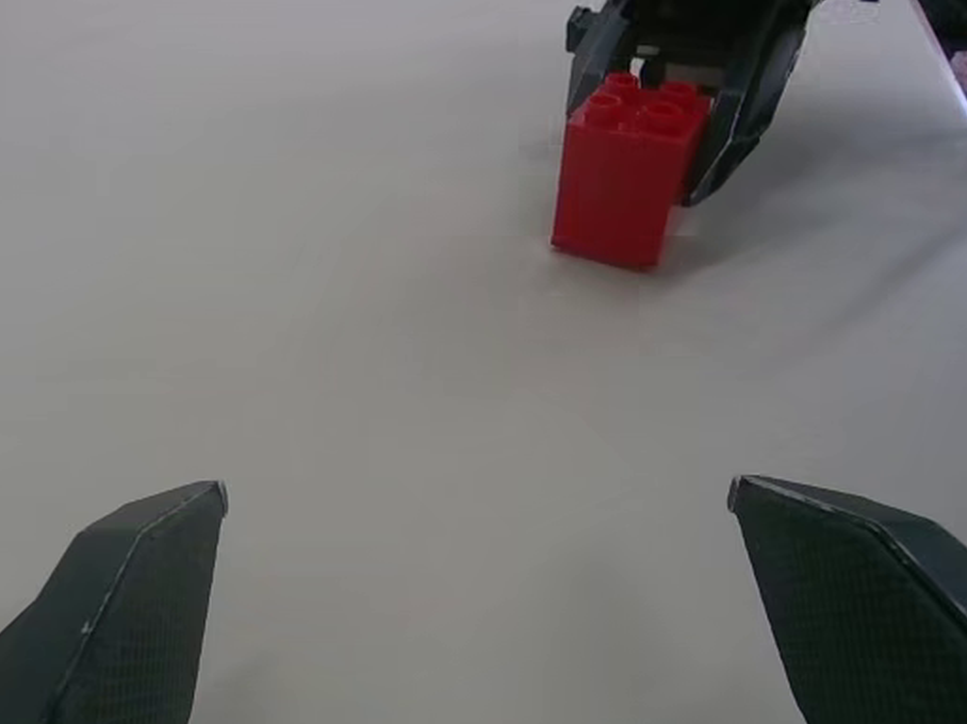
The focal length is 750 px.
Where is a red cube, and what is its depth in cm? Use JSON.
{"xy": [628, 164], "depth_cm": 19.7}
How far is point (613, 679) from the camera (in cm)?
10.2
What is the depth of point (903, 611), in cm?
6.8
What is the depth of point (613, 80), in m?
0.211
